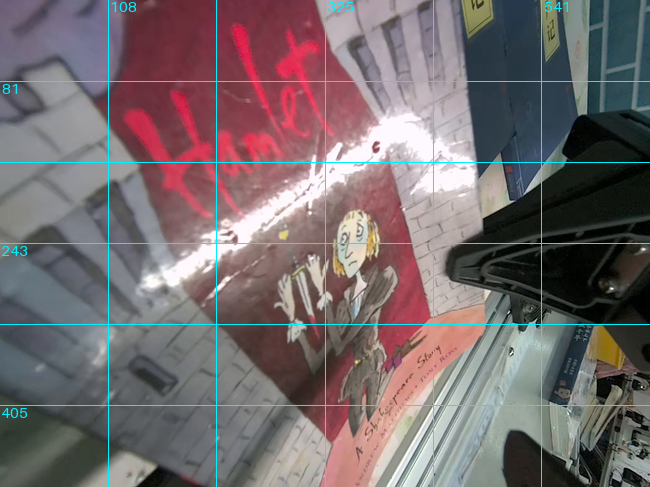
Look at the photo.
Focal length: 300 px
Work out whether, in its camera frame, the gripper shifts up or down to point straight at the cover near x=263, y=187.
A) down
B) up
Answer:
B
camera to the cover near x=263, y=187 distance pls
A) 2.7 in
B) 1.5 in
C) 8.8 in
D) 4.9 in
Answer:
A
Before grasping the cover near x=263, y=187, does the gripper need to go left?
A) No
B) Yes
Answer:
B
